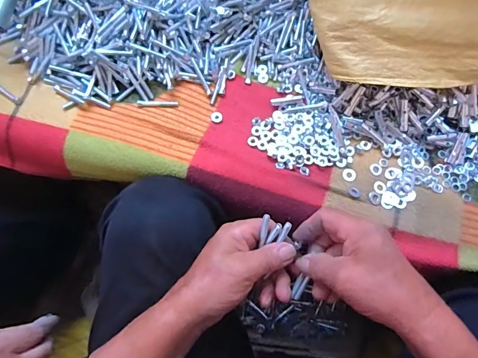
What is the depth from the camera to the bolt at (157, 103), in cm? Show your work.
Opposite edges: (135, 103), (179, 103)
Physical size parallel to the image plane ≈ 6.3 cm
Size in the image = 179 - 135 = 44 px
Focal length ≈ 360 px
Depth = focal length × physical size / size in the image = 360 × 6.3 / 44 = 51.5 cm
